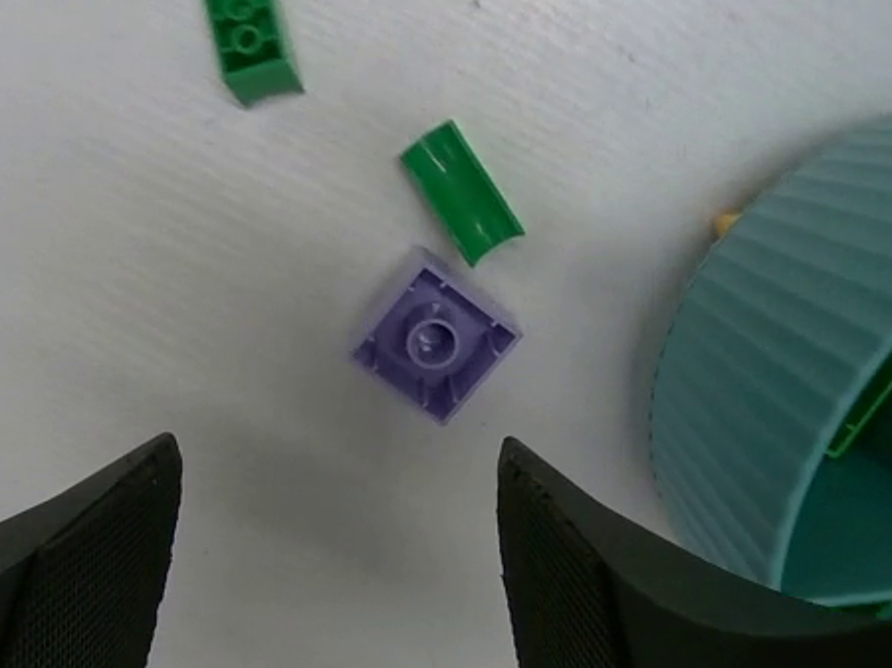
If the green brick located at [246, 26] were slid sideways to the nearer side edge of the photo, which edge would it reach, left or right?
left

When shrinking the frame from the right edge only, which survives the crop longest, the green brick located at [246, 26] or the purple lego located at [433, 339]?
the green brick

